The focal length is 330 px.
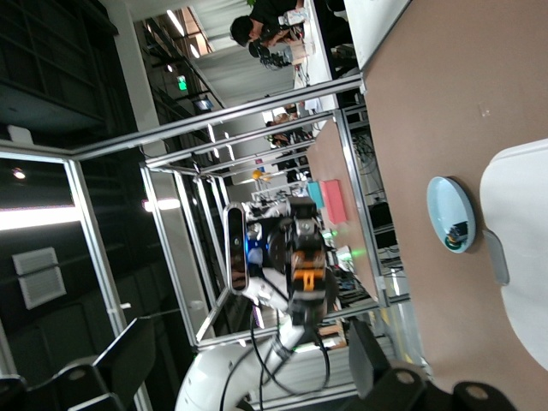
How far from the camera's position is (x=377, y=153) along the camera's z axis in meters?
1.28

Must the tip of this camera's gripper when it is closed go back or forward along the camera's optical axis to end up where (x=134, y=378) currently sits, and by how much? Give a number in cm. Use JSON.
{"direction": "back", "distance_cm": 3.5}

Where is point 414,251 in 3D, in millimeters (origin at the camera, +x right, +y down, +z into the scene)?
(470, 151, 1120)

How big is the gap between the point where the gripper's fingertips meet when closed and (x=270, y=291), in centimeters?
28.0

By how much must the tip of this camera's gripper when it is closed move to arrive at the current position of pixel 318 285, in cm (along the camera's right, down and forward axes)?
(6.3, 3.8, 24.6)

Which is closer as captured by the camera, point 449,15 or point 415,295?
point 449,15

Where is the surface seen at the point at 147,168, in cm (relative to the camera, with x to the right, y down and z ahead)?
(-78.0, -23.5, 200.7)

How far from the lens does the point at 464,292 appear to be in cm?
82.2

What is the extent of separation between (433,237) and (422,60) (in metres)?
0.47

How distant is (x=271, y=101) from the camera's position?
1.28 metres

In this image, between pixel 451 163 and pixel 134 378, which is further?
pixel 451 163

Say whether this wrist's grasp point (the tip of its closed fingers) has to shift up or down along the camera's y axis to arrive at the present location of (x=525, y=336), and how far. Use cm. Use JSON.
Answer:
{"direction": "down", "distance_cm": 8.2}

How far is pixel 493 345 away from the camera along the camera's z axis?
0.74 meters

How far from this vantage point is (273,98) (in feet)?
4.17

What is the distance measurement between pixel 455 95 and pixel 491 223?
0.39m

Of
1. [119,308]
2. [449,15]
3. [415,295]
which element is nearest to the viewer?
[449,15]

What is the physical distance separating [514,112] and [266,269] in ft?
1.48

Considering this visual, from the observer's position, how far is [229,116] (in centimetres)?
128.6

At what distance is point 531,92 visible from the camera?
46.9cm

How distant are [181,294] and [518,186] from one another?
1982 millimetres

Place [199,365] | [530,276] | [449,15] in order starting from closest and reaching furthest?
1. [530,276]
2. [199,365]
3. [449,15]

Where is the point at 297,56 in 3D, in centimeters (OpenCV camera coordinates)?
(15.3, -107.8, 237.2)

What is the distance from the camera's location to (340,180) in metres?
2.35

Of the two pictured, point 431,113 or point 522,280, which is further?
point 431,113

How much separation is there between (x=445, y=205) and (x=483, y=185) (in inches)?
17.27

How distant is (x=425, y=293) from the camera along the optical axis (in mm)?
1115

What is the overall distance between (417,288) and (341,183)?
48.76 inches
